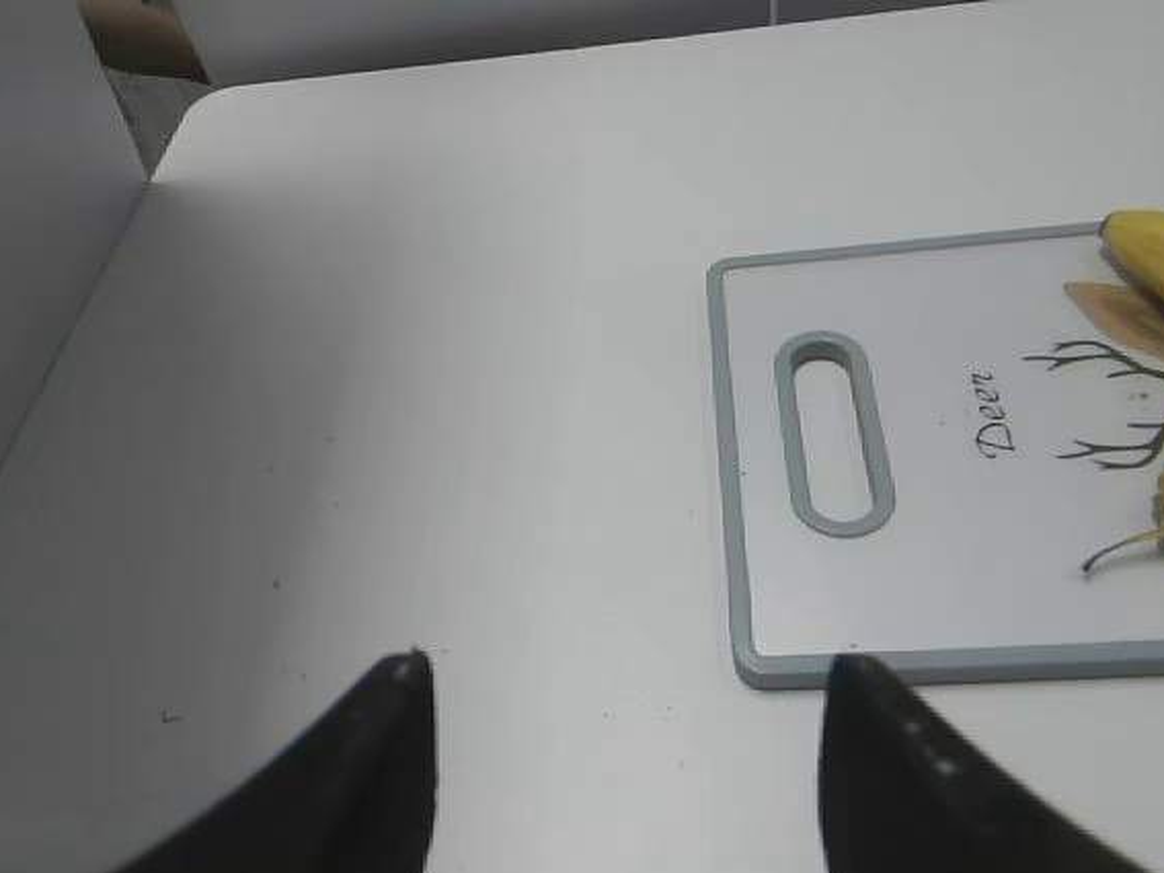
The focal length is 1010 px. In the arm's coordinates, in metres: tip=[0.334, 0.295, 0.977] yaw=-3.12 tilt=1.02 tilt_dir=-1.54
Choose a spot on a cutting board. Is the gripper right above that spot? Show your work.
Cutting board: pixel (930, 596)
Spot straight below the gripper: below the image
Error right in the image ≈ 0.108 m
Error up in the image ≈ 0.138 m
Image right, in the arm's axes = (cos(yaw), sin(yaw)) = (cos(-3.12), sin(-3.12)) = (-1.000, -0.022)
Image up, in the arm's axes = (-sin(yaw), cos(yaw)) = (0.022, -1.000)
Move = error right * image right + error up * image up = 0.108 * (-1.000, -0.022) + 0.138 * (0.022, -1.000) = (-0.105, -0.140) m
Target = tip + move = (0.334, 0.295) + (-0.105, -0.140) = (0.229, 0.155) m
Distance to move = sqrt((-0.105)^2 + (-0.140)^2) = 0.175 m
Lined up (within 0.02 m)? 0.175 >= 0.02, so no
